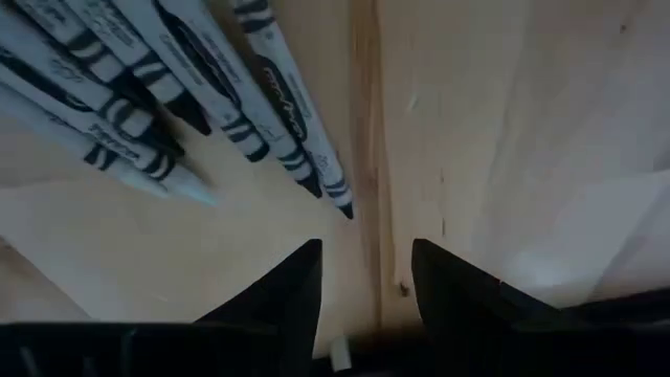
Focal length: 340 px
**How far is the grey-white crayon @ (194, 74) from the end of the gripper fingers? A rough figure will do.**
7 cm

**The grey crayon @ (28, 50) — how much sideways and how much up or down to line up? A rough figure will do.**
Left by 8 cm, then up by 6 cm

